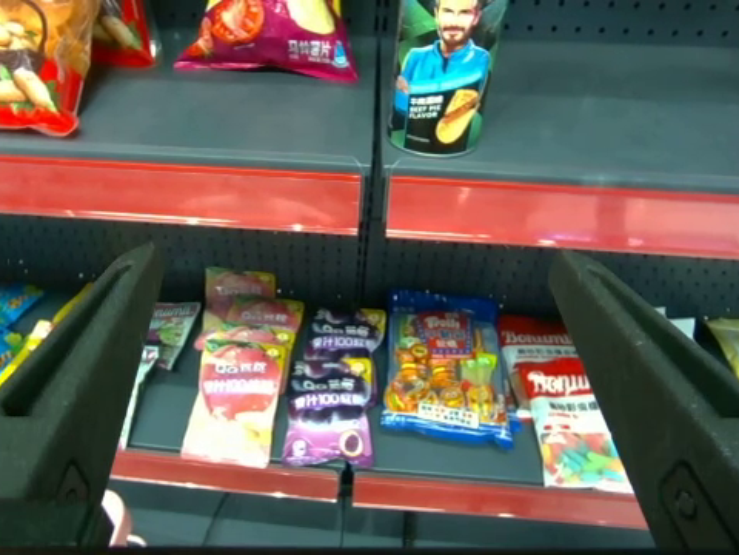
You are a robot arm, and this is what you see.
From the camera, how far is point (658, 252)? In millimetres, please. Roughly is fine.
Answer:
353
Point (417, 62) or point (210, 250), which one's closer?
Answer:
point (417, 62)
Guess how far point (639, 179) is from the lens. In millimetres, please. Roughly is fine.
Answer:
343
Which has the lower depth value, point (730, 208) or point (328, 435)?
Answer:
point (730, 208)
